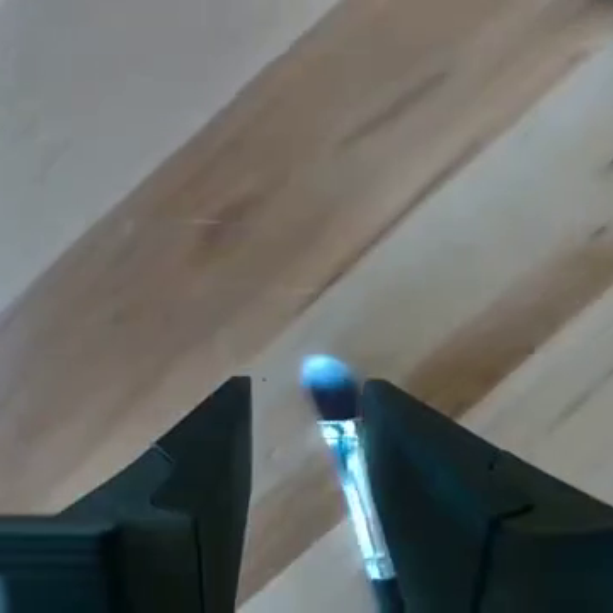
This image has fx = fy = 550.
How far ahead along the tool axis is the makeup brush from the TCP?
15 mm

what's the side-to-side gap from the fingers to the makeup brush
4 mm right

